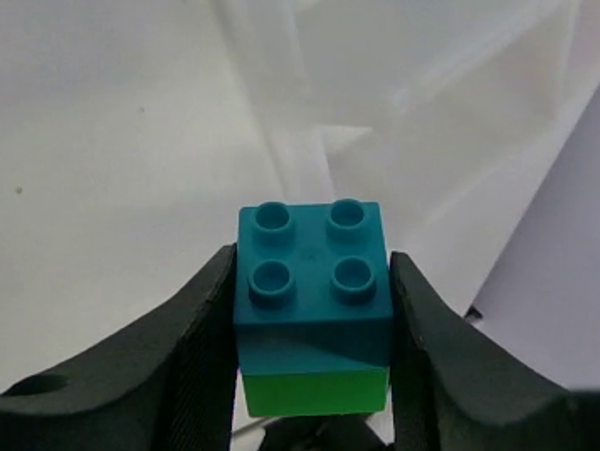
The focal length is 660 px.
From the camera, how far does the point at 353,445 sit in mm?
666

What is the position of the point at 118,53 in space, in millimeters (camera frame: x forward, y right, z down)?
(285, -78, -75)

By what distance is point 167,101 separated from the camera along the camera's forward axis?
31.9 centimetres

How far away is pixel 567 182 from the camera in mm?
761

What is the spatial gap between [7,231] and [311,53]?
16.3 centimetres

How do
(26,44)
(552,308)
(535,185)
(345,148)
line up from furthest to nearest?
(552,308) > (535,185) > (345,148) > (26,44)

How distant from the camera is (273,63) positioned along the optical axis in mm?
297

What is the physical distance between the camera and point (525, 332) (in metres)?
0.839

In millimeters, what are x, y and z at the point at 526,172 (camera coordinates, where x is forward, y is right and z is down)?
(693, 245, -57)

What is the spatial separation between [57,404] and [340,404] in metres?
0.095

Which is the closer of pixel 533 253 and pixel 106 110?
pixel 106 110

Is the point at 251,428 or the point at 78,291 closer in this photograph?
the point at 78,291

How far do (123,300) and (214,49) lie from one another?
15.9 centimetres

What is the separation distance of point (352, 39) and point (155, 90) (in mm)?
98

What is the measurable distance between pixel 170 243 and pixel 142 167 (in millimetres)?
64

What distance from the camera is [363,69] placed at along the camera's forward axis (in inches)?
12.09

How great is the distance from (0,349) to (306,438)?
395mm

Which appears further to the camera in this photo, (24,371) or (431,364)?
(24,371)

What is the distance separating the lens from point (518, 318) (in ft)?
2.768

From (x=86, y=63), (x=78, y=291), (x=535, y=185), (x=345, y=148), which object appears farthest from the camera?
(x=535, y=185)

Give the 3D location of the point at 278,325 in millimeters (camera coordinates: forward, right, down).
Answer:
(126, -4, 19)

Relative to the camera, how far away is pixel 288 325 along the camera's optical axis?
126 millimetres

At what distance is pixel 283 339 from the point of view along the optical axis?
129mm
